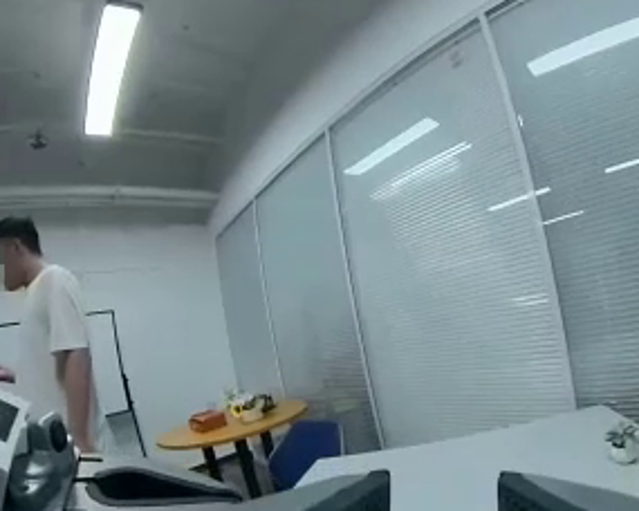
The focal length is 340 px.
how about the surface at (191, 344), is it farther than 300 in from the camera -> Nope
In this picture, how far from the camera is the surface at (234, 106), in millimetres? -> 3891 mm
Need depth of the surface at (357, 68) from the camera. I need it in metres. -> 2.03 m
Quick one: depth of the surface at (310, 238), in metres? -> 2.39 m
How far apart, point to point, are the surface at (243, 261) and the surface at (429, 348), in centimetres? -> 239 cm
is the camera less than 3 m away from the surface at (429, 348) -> Yep
